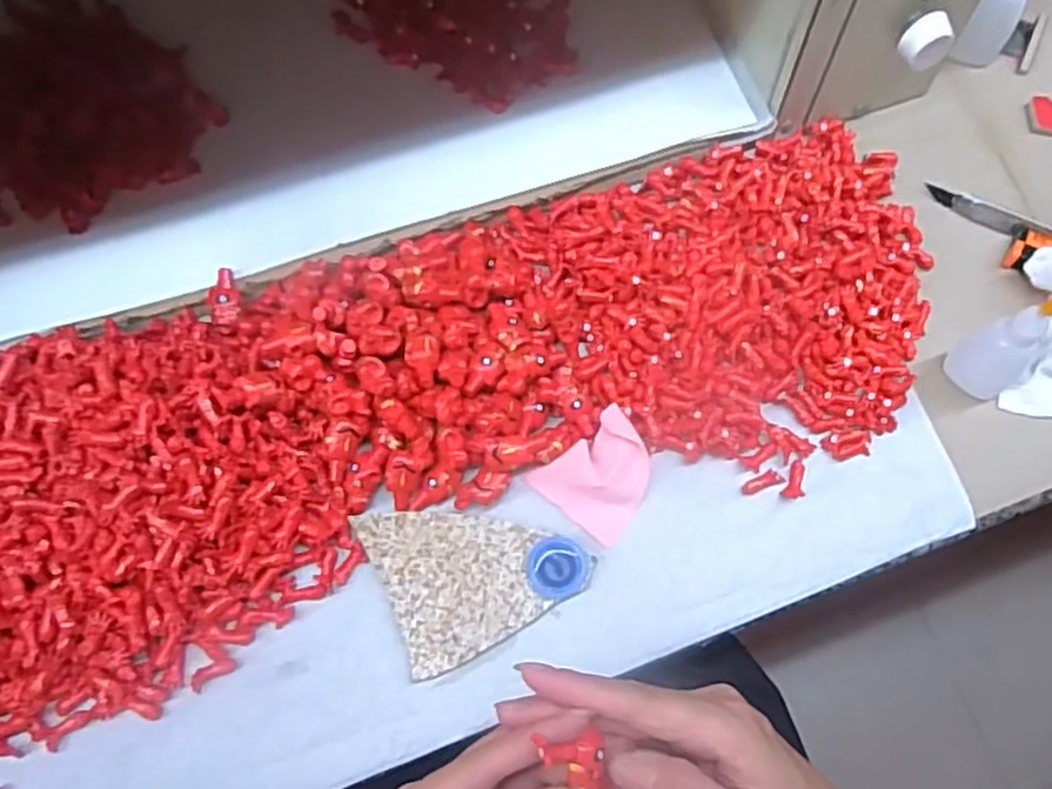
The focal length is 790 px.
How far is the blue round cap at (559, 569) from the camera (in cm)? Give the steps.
Edges: (525, 569), (593, 569)
Actual span: about 3.3 cm
Span in the image = 593 - 525 = 68 px
Depth = focal length * actual span / span in the image = 790 * 3.3 / 68 = 38.3 cm
